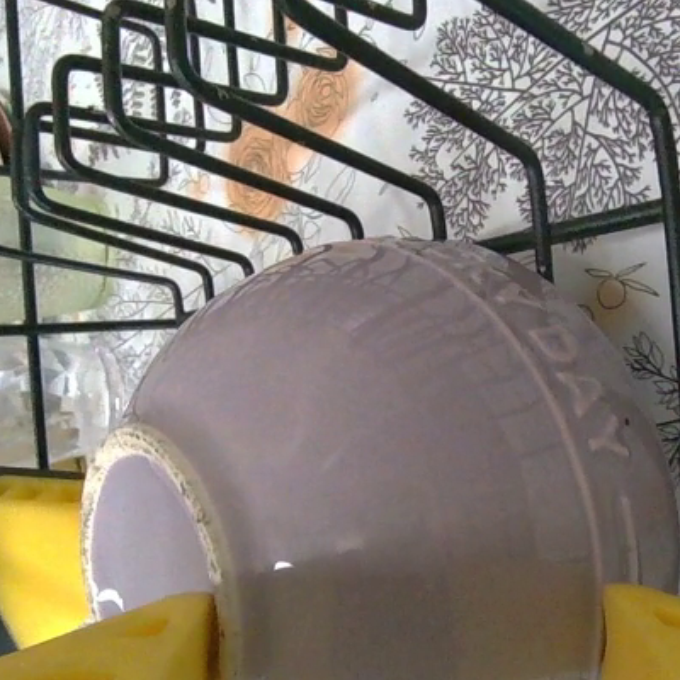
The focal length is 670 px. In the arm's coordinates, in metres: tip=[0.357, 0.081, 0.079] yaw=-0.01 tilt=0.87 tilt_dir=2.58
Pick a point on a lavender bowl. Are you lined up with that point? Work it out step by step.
Lavender bowl: at (388, 447)
Where the gripper would land if lowered vertically: (411, 623)
Offset right in the picture ~ 0.006 m (measured in the arm's xy plane; from this camera angle, the point appears left of the landing spot)
Offset up in the picture ~ 0.027 m
Picture right, in the arm's axes = (cos(yaw), sin(yaw)) = (cos(-0.01), sin(-0.01)) = (1.000, -0.010)
Picture up, in the arm's axes = (-sin(yaw), cos(yaw)) = (0.010, 1.000)
Move = offset right * picture right + offset up * picture up = 0.006 * (1.000, -0.010) + 0.027 * (0.010, 1.000) = (0.006, 0.027) m
New position = tip + move = (0.357, 0.081) + (0.006, 0.027) = (0.363, 0.108) m
Distance to move = sqrt(0.006**2 + 0.027**2) = 0.028 m
Lined up (within 0.02 m)? 0.028 >= 0.02, so no
